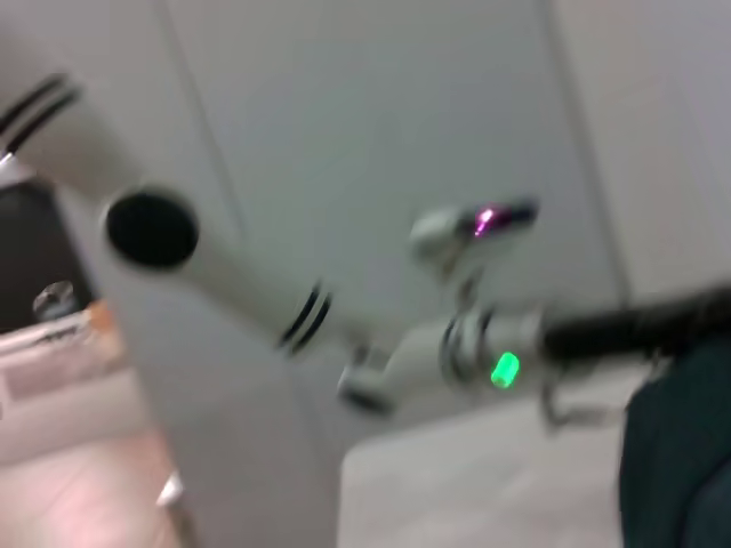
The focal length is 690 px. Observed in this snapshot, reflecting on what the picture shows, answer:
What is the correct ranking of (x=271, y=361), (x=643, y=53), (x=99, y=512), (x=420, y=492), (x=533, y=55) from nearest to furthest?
(x=420, y=492) → (x=643, y=53) → (x=533, y=55) → (x=271, y=361) → (x=99, y=512)

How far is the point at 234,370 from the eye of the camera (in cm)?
159.8

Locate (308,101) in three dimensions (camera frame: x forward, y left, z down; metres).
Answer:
(1.412, 0.131, -0.358)

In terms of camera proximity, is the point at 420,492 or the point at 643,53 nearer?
the point at 420,492

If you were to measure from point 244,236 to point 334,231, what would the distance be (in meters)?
0.196

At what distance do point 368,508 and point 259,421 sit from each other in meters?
1.067

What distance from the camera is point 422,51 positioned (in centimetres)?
137.3

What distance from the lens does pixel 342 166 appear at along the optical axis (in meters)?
1.445

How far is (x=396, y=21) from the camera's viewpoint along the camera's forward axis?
1362mm

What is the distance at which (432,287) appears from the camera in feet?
4.992

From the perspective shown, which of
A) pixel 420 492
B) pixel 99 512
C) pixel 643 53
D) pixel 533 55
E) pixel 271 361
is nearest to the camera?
pixel 420 492

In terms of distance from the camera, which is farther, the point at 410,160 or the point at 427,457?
the point at 410,160

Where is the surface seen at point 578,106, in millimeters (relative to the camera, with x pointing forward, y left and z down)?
(1375, -406, -335)

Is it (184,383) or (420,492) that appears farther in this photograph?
(184,383)

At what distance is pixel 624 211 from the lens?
54.79 inches

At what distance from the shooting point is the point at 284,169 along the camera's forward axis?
4.775 ft

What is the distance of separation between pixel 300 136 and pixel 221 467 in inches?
32.24

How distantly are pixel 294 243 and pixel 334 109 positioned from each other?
0.304 meters

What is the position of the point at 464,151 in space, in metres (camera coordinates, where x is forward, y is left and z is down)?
(1.418, -0.187, -0.257)

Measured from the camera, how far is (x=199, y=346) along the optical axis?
62.59 inches

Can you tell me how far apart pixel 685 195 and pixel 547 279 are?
1.469 feet

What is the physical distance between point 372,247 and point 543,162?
39.7cm

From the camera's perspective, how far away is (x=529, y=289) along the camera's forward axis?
1.507m
